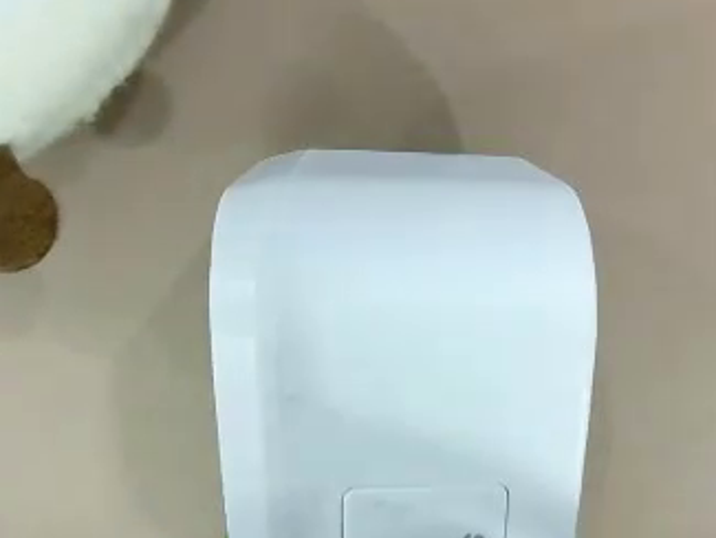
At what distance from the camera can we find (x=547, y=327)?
0.292ft

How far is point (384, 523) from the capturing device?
93 mm

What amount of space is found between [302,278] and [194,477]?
12.1 cm

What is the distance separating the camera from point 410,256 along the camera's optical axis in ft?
0.294

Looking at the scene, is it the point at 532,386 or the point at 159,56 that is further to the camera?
the point at 159,56

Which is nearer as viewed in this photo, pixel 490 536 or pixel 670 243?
pixel 490 536

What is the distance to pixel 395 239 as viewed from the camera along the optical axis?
0.297 ft

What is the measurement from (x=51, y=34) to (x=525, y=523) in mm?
109

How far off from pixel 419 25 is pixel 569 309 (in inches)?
3.56

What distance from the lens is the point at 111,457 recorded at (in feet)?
0.634

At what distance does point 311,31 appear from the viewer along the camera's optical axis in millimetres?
162

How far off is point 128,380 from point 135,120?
62 mm

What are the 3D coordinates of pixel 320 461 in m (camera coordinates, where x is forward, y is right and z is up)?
(0.092, -0.004, -0.023)

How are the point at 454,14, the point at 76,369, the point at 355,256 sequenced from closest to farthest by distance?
the point at 355,256 < the point at 454,14 < the point at 76,369

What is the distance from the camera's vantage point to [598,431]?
7.12 inches

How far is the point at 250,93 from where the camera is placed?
0.166 meters

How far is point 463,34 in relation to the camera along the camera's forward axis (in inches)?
6.28

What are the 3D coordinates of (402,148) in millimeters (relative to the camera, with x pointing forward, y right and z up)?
(167, 9, 25)

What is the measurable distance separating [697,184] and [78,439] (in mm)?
161

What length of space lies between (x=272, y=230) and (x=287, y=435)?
24mm

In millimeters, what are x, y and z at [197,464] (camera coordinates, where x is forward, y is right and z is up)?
(192, -40, -48)

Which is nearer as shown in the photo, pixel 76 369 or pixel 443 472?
pixel 443 472

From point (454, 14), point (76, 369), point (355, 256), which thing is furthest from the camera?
point (76, 369)
